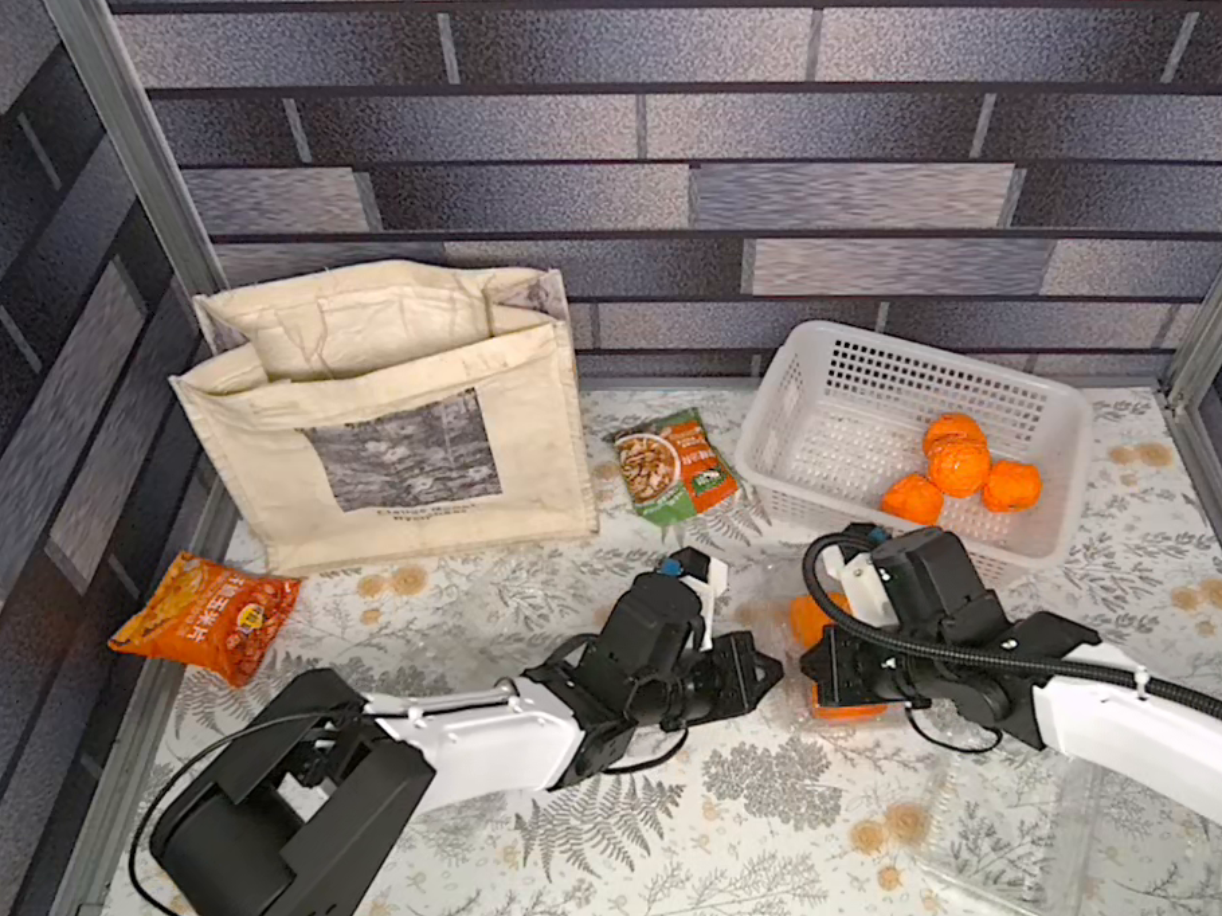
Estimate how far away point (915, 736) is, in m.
0.76
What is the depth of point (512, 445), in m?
0.98
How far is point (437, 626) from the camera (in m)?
1.01
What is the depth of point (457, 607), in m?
1.03
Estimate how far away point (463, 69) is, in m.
0.96
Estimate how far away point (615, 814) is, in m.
0.89
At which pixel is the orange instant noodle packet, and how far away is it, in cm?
(204, 614), 97.4 cm
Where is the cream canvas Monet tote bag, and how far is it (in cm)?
(357, 413), 87.1 cm
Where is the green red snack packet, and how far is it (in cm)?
(672, 468), 112.5 cm
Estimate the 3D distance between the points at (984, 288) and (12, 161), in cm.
99.8
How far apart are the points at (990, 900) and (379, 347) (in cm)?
76.6
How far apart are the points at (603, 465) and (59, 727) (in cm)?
60.1
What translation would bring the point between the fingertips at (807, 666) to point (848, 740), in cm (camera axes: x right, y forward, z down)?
4.8, 6.4, 8.4
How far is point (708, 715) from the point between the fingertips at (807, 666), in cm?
11.7
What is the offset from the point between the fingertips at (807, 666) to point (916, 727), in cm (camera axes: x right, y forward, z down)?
6.9, -11.4, 2.5
